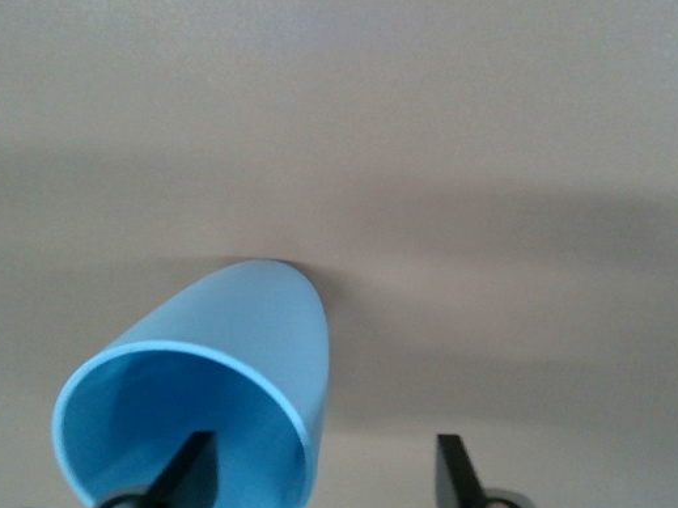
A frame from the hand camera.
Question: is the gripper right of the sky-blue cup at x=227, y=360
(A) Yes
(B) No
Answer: (A)

